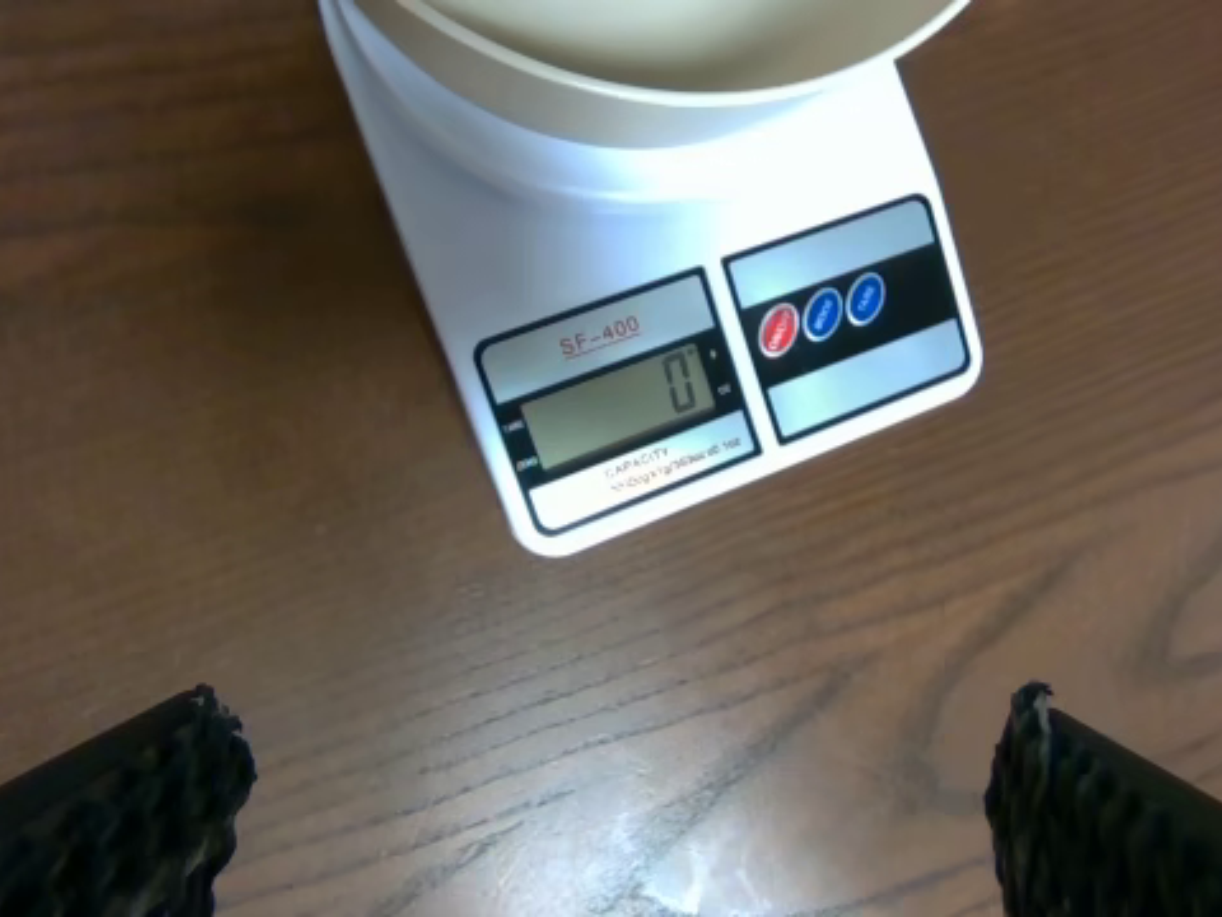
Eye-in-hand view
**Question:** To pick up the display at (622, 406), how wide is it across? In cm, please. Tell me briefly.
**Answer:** I'd estimate 1.9 centimeters.

